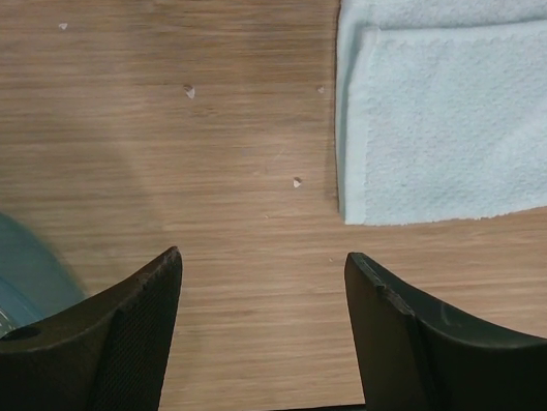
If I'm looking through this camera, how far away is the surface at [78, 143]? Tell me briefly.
Depth: 21.4 cm.
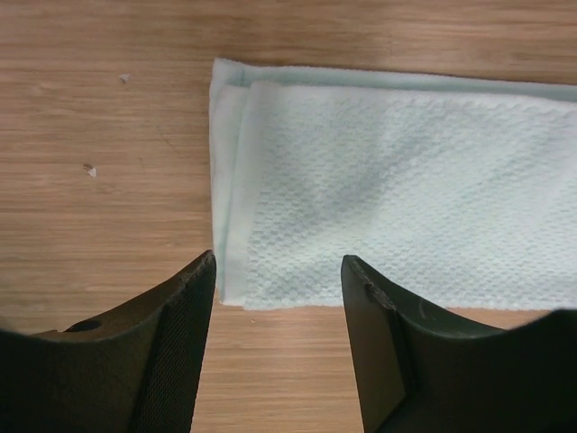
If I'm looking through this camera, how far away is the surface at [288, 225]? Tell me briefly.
Depth: 17.4 cm.
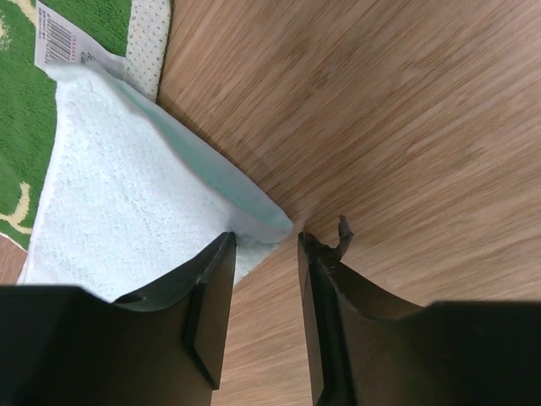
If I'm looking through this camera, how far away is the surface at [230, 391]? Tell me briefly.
Depth: 24.1 cm.
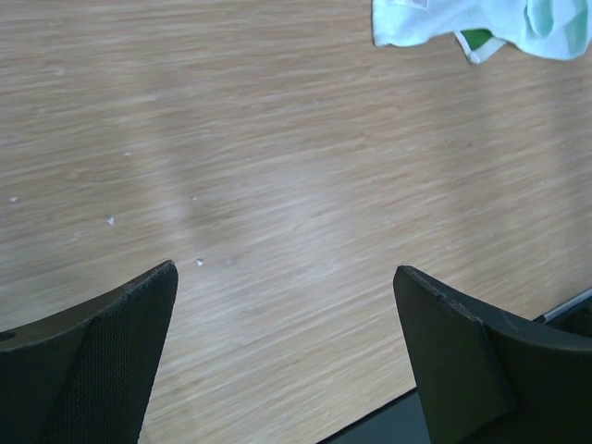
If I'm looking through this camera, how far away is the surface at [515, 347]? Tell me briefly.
Depth: 7.0 cm.
